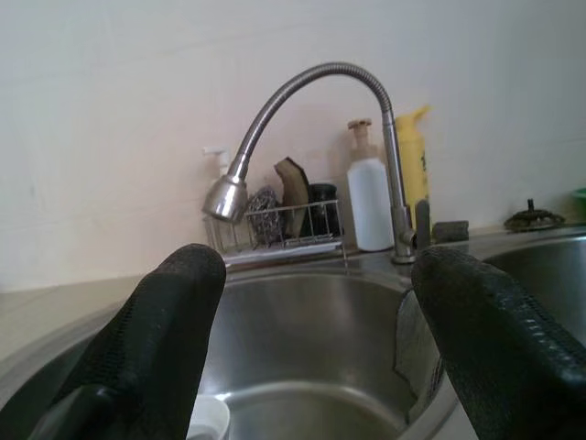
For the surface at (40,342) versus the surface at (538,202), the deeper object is the surface at (538,202).
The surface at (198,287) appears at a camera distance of eight centimetres.
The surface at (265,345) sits fifty-one centimetres from the camera.
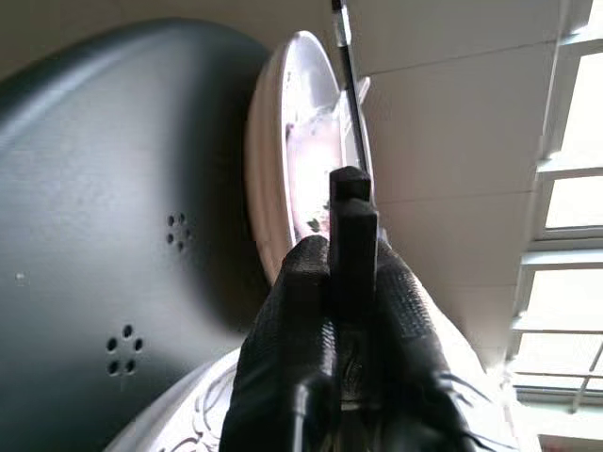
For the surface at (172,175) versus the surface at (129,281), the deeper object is the surface at (172,175).
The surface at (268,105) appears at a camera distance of twenty-two centimetres.
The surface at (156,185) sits seventeen centimetres from the camera.
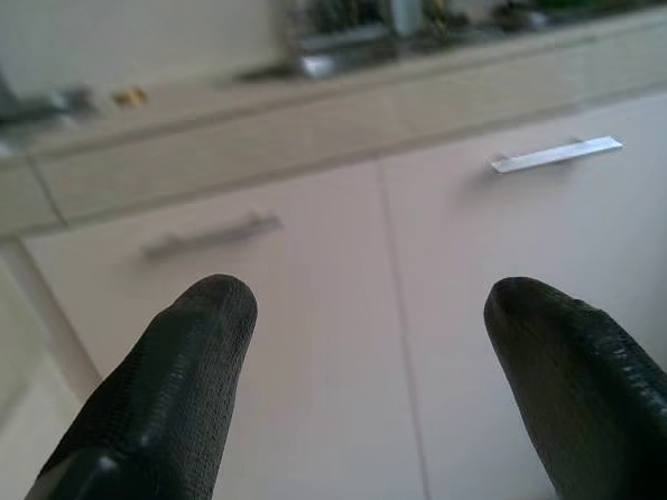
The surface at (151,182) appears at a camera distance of forty-seven centimetres.
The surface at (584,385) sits seven centimetres from the camera.
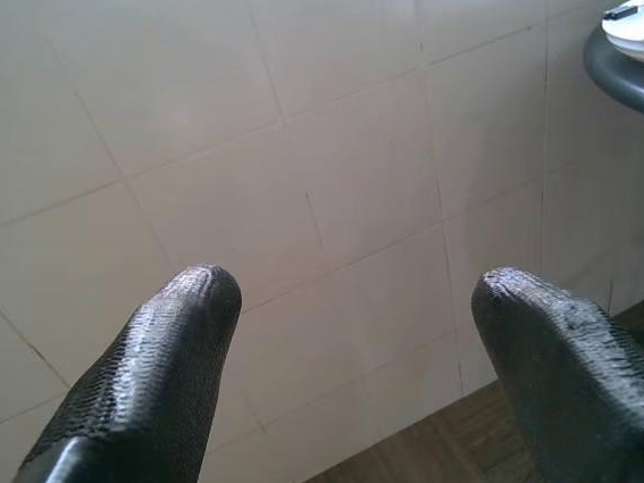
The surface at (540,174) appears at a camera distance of seventy-six centimetres.
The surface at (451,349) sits eighty-eight centimetres from the camera.
